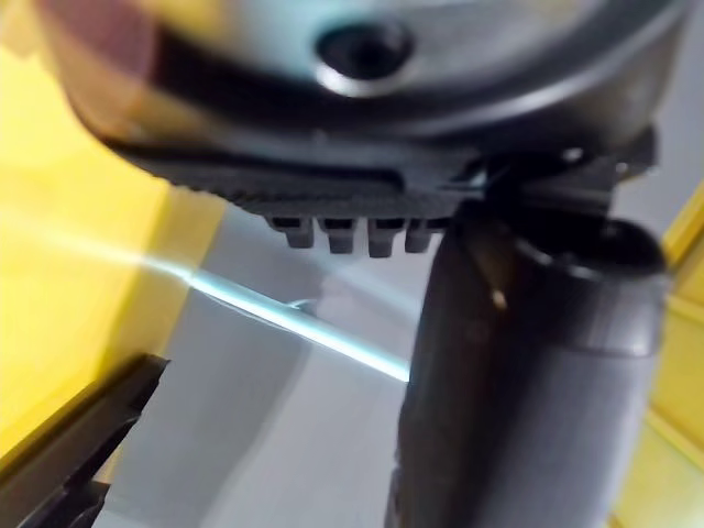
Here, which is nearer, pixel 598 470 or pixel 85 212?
pixel 598 470

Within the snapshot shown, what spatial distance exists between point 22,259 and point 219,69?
0.213 meters

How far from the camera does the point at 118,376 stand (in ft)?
1.299

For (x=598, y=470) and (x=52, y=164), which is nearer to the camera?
(x=598, y=470)

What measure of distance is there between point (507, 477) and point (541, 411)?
0.042ft

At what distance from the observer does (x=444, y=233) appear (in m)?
0.062

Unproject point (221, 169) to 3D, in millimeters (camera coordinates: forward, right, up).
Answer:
(53, -23, 18)

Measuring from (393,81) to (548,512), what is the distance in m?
0.066

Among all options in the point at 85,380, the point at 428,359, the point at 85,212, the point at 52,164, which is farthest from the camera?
the point at 85,380

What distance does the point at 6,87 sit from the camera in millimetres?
123

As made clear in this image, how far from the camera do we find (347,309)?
0.835 meters

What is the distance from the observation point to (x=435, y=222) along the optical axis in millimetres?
90

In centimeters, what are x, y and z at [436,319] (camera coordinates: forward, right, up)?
(6.1, 1.3, -0.7)

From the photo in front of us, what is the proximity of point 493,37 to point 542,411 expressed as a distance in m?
0.049

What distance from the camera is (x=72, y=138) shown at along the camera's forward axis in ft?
0.557

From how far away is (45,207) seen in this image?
17.5cm

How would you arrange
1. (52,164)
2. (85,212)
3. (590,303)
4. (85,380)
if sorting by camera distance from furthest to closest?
(85,380) > (85,212) > (52,164) > (590,303)

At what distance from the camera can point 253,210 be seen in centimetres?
7.8

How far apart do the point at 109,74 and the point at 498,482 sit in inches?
3.12

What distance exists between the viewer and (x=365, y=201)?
65 mm

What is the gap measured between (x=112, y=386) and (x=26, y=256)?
0.263 metres

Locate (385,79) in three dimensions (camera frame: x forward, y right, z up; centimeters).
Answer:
(4.4, 0.3, 2.7)

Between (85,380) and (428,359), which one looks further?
(85,380)
